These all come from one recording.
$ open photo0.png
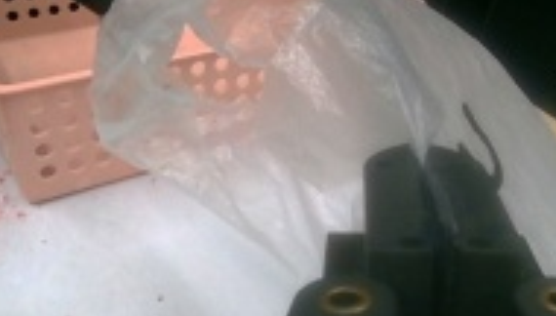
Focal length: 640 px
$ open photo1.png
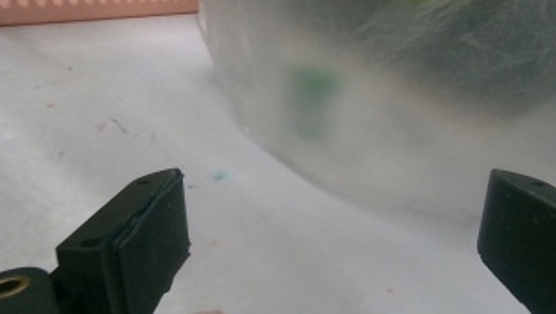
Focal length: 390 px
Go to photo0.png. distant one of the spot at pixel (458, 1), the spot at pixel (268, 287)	the spot at pixel (458, 1)
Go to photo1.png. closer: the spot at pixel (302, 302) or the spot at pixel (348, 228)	the spot at pixel (302, 302)
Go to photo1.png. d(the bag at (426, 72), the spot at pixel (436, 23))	25 mm
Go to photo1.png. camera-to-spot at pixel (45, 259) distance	189 mm
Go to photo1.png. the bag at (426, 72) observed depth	205 mm
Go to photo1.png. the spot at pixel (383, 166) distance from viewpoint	256 mm
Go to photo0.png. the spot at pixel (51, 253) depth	357 mm
